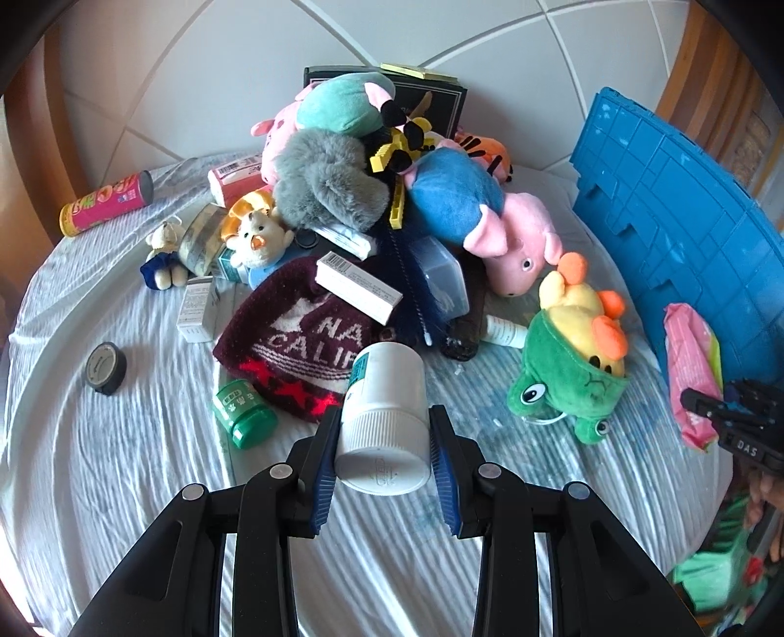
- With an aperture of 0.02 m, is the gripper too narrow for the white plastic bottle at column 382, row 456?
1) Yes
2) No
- 1
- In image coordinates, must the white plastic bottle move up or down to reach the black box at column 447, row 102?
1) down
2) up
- 2
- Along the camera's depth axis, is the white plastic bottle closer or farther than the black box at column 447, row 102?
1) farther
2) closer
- 2
